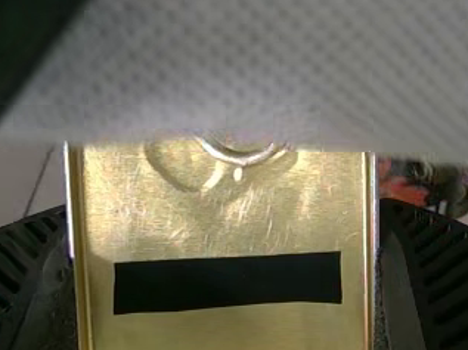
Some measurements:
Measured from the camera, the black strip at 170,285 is 4.1 in away.
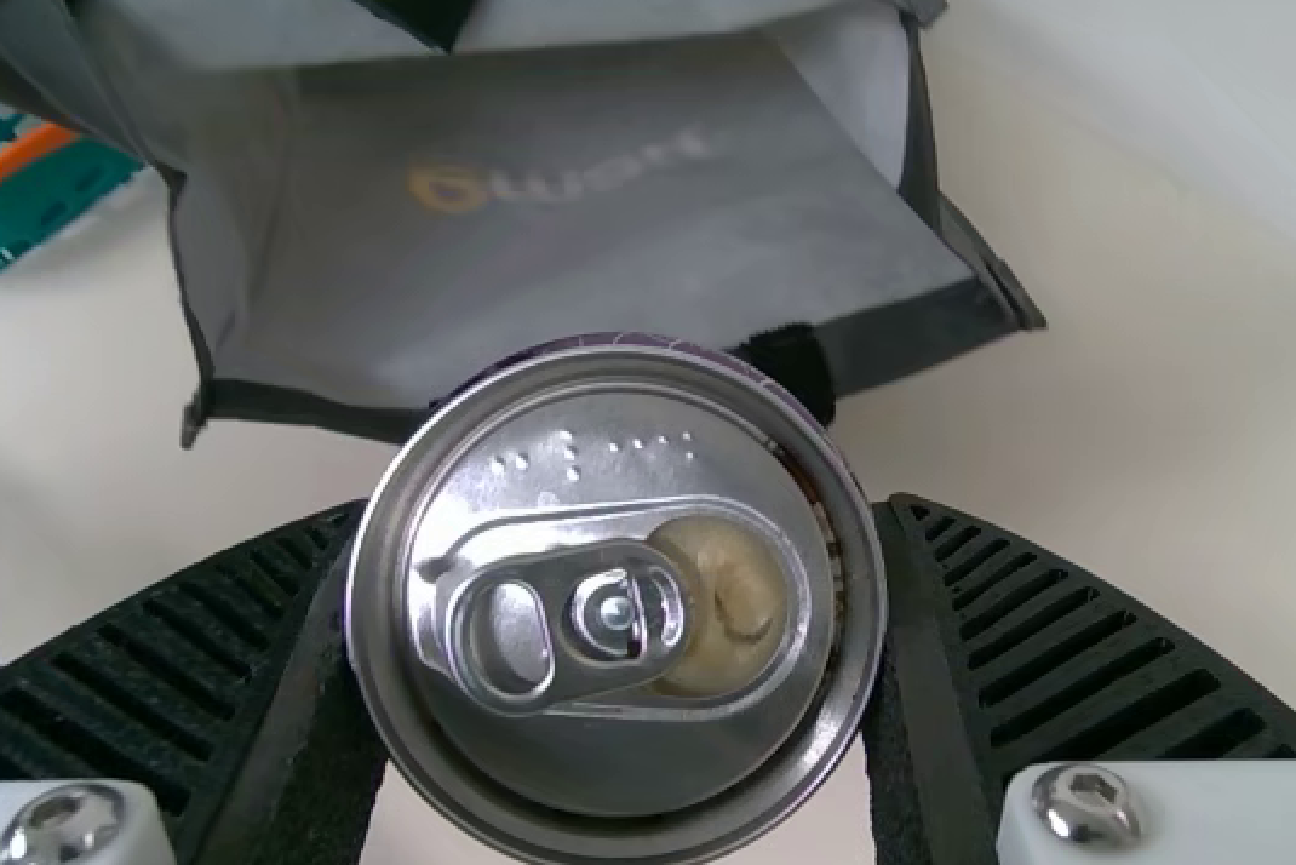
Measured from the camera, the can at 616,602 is 3.6 in away.
